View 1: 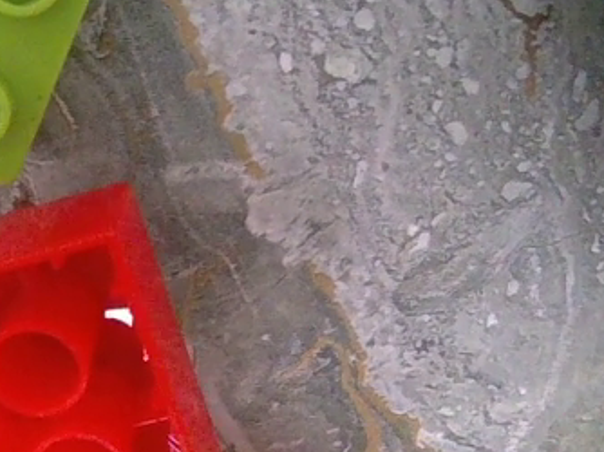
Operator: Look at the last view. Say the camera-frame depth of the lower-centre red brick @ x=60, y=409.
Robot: 8.4 cm
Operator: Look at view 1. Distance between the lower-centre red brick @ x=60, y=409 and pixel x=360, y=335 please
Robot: 5.7 cm
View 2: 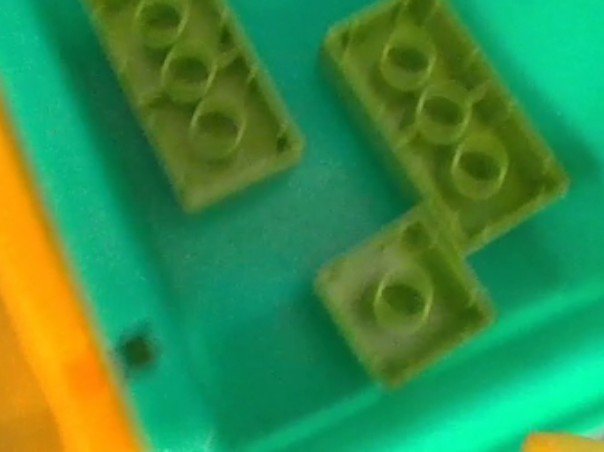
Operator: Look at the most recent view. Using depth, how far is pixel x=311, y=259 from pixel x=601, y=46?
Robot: 8.4 cm
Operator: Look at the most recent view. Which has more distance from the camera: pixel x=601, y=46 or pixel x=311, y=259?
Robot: Pixel x=311, y=259
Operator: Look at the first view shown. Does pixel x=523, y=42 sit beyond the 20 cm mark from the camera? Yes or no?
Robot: No
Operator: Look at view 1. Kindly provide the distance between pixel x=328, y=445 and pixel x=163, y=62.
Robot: 7.5 cm
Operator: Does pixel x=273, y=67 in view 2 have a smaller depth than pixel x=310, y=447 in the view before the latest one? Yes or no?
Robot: No
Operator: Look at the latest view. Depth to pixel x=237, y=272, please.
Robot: 18.9 cm
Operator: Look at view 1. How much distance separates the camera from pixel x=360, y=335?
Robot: 12.5 cm
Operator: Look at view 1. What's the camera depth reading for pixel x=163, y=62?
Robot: 10.0 cm
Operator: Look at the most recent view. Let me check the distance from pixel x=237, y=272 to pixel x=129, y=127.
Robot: 4.9 cm
